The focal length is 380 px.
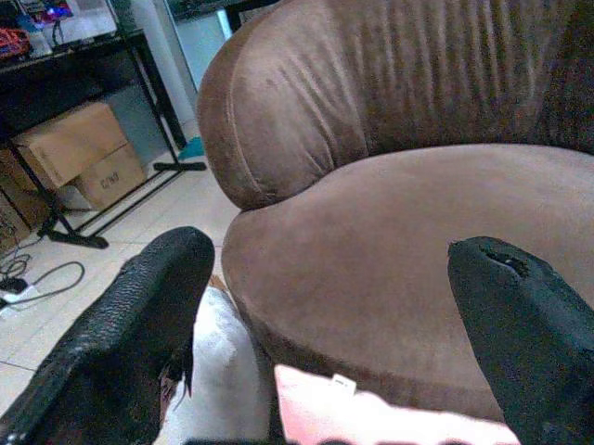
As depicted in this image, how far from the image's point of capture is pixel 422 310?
41.5cm

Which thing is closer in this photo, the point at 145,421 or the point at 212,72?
the point at 145,421

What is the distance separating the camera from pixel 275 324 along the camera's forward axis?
1.613 ft

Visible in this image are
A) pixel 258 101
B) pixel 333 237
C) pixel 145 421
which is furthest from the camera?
pixel 258 101

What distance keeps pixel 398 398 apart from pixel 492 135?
54.7 cm

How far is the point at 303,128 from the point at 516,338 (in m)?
0.678

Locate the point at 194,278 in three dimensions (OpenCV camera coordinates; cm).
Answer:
(-2.4, 1.3, 8.8)

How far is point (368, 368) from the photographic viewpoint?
0.418 m

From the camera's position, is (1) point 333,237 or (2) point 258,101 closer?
(1) point 333,237

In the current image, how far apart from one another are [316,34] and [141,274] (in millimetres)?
751

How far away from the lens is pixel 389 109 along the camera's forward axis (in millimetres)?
757

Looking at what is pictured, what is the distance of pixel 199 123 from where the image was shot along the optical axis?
66.5cm

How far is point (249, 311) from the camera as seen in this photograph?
534 millimetres

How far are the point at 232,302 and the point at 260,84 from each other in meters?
0.374

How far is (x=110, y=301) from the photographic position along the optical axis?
65 mm

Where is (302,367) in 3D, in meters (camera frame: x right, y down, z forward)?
(0.003, 0.183, 0.478)

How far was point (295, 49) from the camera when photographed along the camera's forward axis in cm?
70.6

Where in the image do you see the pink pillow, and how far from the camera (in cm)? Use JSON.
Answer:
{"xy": [390, 427], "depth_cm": 37.0}
